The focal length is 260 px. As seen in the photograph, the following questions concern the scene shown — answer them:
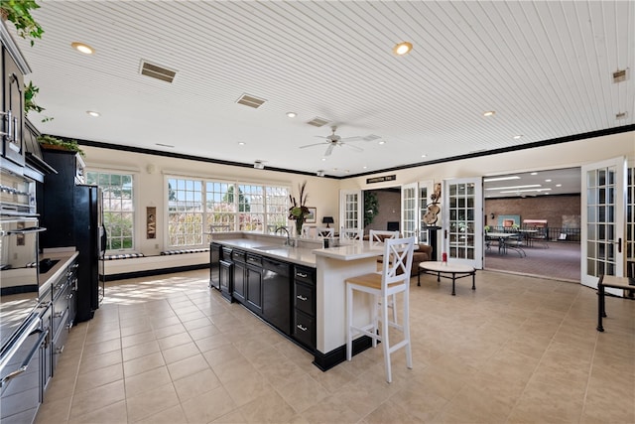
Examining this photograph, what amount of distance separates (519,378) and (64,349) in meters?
4.27

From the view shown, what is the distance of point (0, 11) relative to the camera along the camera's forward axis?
1.34 m

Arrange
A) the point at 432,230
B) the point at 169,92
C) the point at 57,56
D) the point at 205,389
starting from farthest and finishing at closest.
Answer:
the point at 432,230, the point at 169,92, the point at 57,56, the point at 205,389

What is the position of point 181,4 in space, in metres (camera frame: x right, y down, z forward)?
(-0.97, -1.48, 1.84)

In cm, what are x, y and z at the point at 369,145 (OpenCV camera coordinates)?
(114, -145, 561)

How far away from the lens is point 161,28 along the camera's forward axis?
2066mm

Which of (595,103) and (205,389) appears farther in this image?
(595,103)

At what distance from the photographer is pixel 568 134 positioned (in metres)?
4.95

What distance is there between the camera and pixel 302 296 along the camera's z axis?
255 cm

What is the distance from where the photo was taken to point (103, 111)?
374cm

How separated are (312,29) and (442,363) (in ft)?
10.3

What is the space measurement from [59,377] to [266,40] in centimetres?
334

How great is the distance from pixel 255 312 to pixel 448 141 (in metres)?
4.87

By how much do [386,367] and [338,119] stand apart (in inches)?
134

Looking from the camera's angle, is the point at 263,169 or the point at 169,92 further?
the point at 263,169

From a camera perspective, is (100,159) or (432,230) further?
(432,230)

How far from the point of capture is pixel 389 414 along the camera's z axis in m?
1.76

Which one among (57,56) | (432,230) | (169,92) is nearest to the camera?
(57,56)

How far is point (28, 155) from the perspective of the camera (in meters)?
2.06

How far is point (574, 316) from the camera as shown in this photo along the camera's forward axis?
342 centimetres

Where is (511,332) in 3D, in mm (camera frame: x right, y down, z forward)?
(2249, 1392, 2979)

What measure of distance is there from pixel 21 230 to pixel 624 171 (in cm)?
720

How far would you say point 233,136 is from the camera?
4914mm
